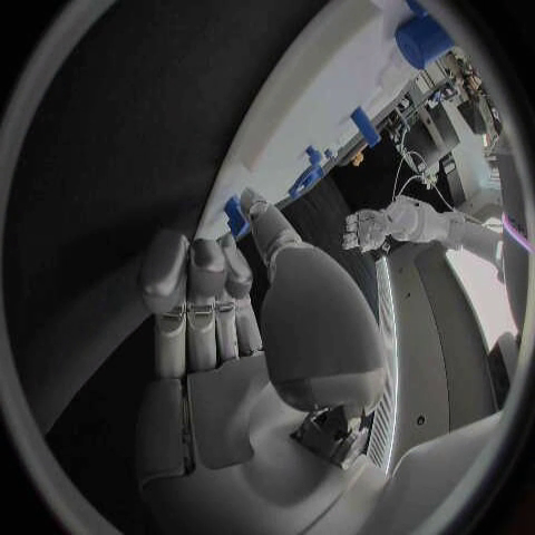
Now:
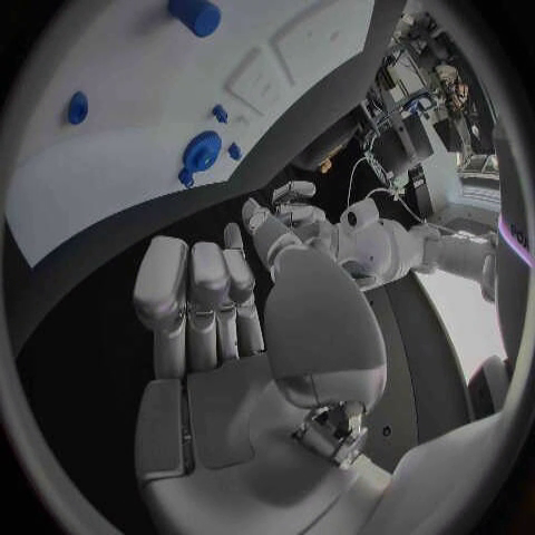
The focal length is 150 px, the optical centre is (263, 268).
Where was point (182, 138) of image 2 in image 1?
[305, 168]
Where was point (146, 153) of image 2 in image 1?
[290, 177]
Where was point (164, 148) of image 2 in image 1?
[297, 174]
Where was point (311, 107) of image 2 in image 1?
hidden
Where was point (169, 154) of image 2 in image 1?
[296, 177]
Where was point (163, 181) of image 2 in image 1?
[282, 194]
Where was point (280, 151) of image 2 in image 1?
[334, 160]
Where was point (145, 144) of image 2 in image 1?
[294, 172]
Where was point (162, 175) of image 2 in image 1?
[285, 190]
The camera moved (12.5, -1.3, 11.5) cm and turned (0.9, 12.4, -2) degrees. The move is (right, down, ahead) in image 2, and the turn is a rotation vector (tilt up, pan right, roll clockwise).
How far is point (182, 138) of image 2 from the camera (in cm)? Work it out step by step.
In image 1: (305, 168)
Lens distortion: too large to triangulate
Estimated depth ≈ 14.0 cm
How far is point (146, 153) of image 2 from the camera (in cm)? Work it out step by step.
In image 1: (290, 177)
Lens distortion: too large to triangulate
Estimated depth ≈ 11.5 cm
